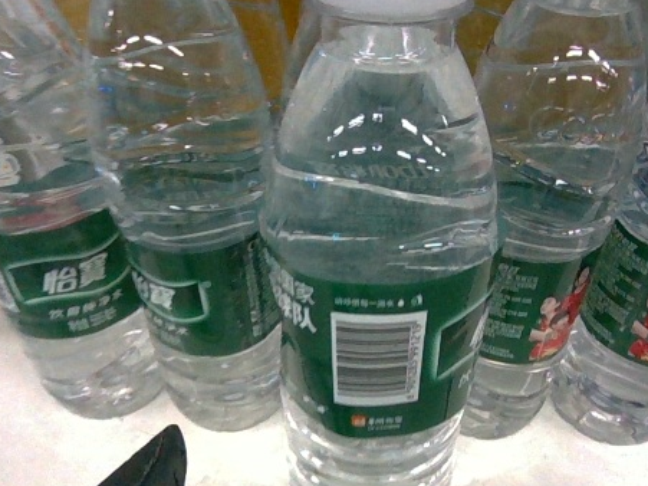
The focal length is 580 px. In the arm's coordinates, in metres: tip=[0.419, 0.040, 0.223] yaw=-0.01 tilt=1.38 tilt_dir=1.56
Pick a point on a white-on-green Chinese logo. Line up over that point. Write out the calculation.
White-on-green Chinese logo: at (63, 282)
Spot straight below the gripper: below the image
Offset right in the image ~ -0.131 m
Offset up in the image ~ 0.116 m
Image right, in the arm's axes = (cos(yaw), sin(yaw)) = (cos(-0.01), sin(-0.01)) = (1.000, -0.010)
Image up, in the arm's axes = (-sin(yaw), cos(yaw)) = (0.010, 1.000)
Move = offset right * image right + offset up * image up = -0.131 * (1.000, -0.010) + 0.116 * (0.010, 1.000) = (-0.130, 0.117) m
New position = tip + move = (0.419, 0.040) + (-0.130, 0.117) = (0.289, 0.157) m
Distance to move = sqrt((-0.130)**2 + 0.117**2) = 0.175 m
Lined up already (within 0.02 m)? 0.175 >= 0.02, so no
